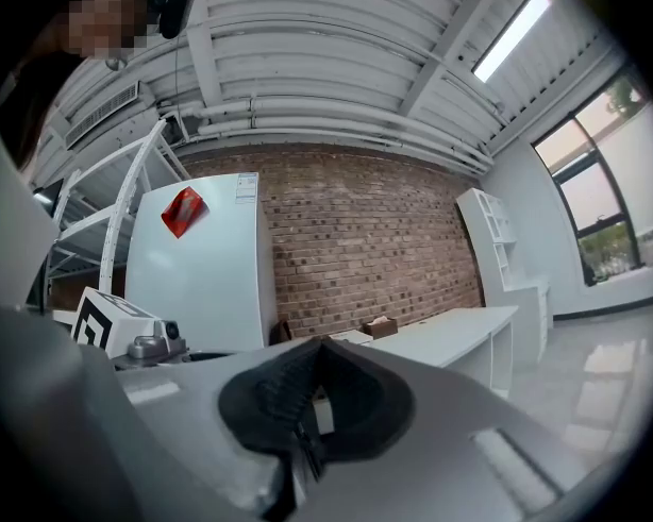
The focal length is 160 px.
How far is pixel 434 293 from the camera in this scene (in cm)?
129.2

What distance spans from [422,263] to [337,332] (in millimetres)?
964

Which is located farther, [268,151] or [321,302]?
[268,151]

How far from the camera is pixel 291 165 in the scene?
4.288 feet

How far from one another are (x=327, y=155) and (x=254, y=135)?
0.782 metres

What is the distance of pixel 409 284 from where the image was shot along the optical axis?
1256 millimetres

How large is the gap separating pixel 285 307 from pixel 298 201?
811 mm

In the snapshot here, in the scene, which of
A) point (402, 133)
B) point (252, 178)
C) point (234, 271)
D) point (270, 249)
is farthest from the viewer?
point (402, 133)

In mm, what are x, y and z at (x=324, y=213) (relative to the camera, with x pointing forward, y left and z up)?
(1249, 12, 380)

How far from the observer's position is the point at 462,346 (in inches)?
21.80

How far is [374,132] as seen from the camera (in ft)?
4.377

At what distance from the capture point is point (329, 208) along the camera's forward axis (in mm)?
1265

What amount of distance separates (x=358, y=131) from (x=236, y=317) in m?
1.893

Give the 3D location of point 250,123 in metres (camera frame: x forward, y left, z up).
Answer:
(1.051, 0.645, 1.176)

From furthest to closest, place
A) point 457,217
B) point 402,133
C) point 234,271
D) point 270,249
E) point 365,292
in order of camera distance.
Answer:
point 457,217 → point 402,133 → point 365,292 → point 270,249 → point 234,271

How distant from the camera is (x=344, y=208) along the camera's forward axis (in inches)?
50.90

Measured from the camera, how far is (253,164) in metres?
1.238

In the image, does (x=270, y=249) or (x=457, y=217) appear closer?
(x=270, y=249)

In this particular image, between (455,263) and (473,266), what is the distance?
0.372 m

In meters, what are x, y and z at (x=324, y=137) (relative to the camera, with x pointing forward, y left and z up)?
(1.465, 0.012, 1.308)

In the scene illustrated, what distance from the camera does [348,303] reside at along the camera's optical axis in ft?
3.649

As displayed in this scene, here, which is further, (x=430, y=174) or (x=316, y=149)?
(x=430, y=174)

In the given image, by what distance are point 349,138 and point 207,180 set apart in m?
1.656
